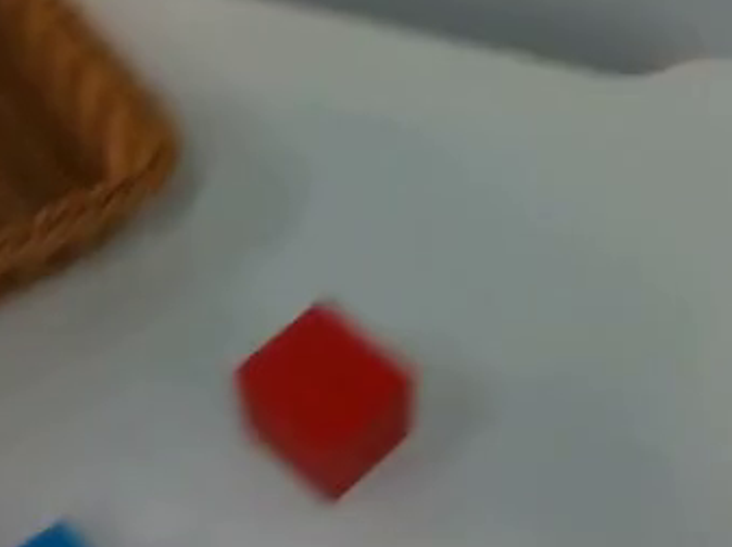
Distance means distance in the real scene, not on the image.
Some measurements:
Based on this photo, what's the distance between pixel column 183, row 348 and pixel column 693, row 437? They're about 212 mm apart.
what's the gap in depth from pixel column 448, row 396 to pixel column 350, row 79 Roughly 108 mm.
Could you estimate how much farther pixel column 726, row 3 is from the camera than pixel column 79, row 220? About 107 mm further away.
Let me know the depth of pixel column 183, row 348. Pixel column 183, row 348 sits about 553 mm away.
